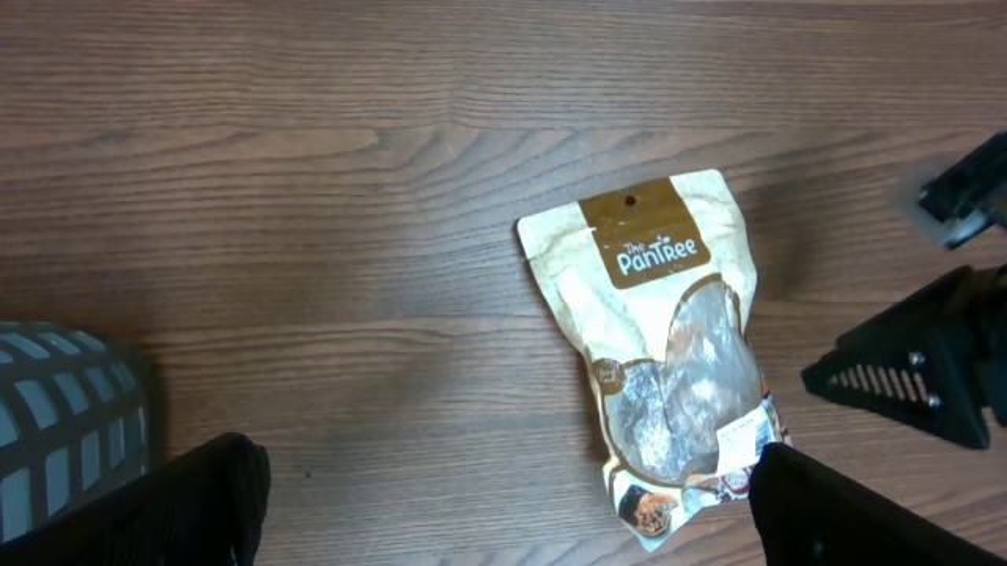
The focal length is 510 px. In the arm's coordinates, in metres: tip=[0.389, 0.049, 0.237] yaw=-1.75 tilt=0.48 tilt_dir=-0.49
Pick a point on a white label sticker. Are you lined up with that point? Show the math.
White label sticker: pixel (746, 434)
Spot straight below the gripper: (447, 334)
Offset right in the picture ≈ 0.172 m
Offset up in the picture ≈ -0.054 m
Picture right, in the arm's axes = (cos(yaw), sin(yaw)) = (cos(-1.75), sin(-1.75)) = (-0.178, -0.984)
Picture up, in the arm's axes = (-sin(yaw), cos(yaw)) = (0.984, -0.178)
Move = offset right × picture right + offset up × picture up = 0.172 × (-0.178, -0.984) + (-0.054) × (0.984, -0.178) = (-0.084, -0.160) m
Target = tip + move = (0.389, 0.049) + (-0.084, -0.160) = (0.305, -0.111) m
Distance to move = √((-0.084)² + (-0.160)²) = 0.181 m
Lined up (within 0.02 m)? 0.181 ≥ 0.02, so no
